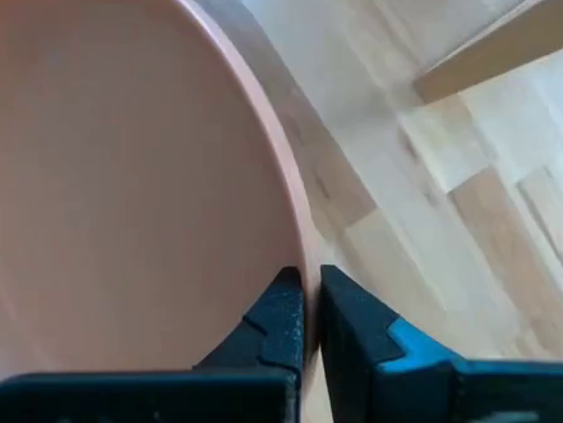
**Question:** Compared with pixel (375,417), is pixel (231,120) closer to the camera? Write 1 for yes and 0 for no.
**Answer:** 0

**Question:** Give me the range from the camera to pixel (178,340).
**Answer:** 14.3 centimetres.

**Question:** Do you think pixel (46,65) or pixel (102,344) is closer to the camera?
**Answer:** Pixel (46,65).

